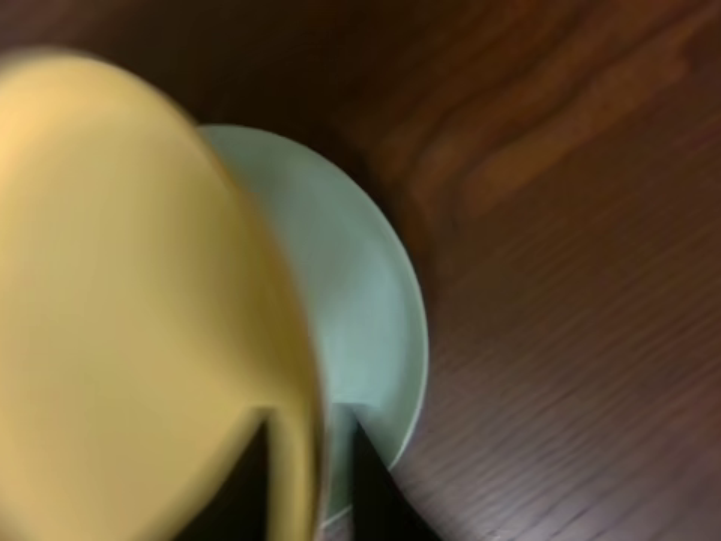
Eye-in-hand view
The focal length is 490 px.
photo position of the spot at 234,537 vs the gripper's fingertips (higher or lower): lower
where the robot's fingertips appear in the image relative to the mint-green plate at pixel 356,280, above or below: below
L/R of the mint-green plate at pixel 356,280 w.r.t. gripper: right
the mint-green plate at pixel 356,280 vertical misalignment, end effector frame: 2.3 cm down
